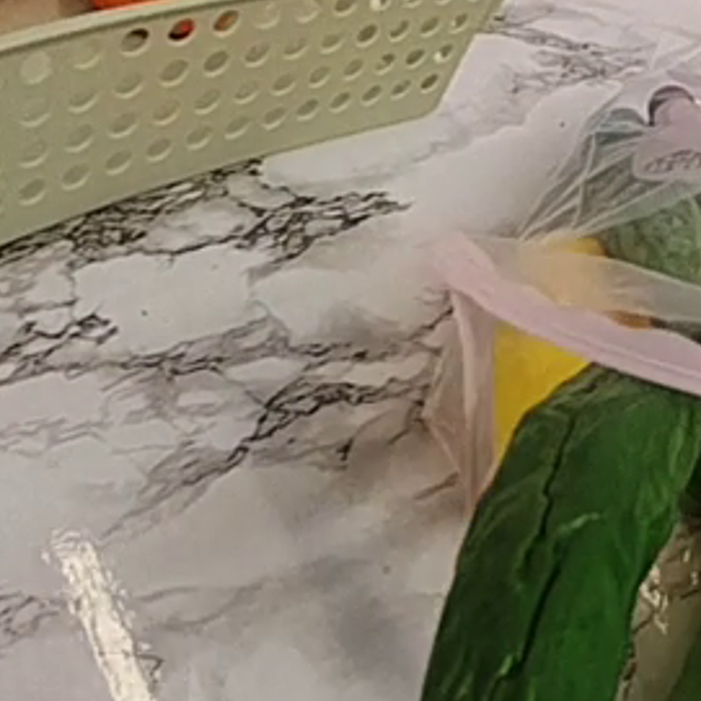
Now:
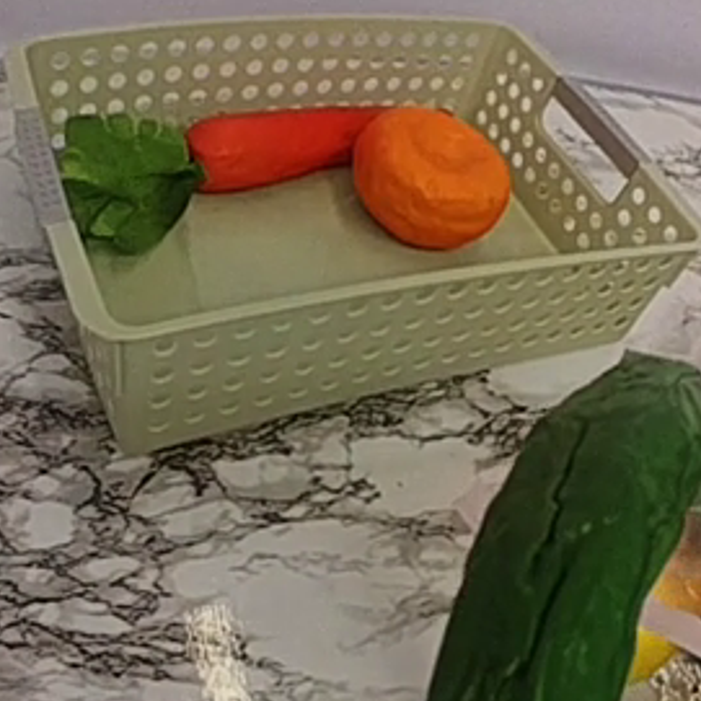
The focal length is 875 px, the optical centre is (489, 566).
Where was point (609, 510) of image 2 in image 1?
moved
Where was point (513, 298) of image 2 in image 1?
[269, 44]
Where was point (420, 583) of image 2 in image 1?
[180, 438]
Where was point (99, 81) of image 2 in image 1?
out of view
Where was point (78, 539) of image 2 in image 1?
out of view
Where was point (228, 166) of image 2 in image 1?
out of view
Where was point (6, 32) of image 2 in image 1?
out of view
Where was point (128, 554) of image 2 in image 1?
out of view
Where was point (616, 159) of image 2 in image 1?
out of view
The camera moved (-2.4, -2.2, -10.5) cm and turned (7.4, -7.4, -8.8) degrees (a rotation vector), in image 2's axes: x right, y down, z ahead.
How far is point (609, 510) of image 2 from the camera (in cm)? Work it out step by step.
Same point in image 1: it moved, so can't triangulate
Depth ≈ 11.1 cm
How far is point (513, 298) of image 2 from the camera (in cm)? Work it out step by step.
Same point in image 1: (269, 44)
Lens distortion: too large to triangulate
Depth ≈ 36.2 cm
